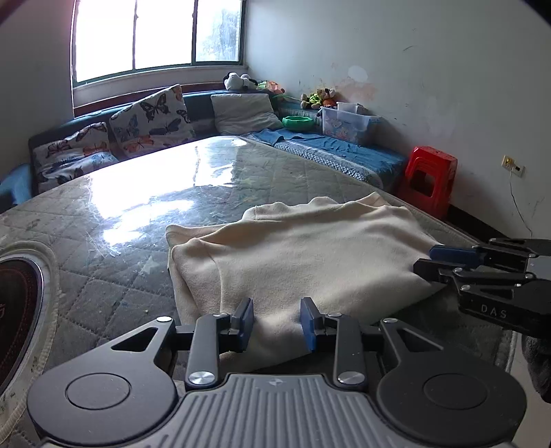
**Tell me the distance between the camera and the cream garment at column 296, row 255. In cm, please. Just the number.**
21.7

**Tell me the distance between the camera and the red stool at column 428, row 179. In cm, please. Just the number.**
148.3

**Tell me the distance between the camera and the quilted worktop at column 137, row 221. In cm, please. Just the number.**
28.6

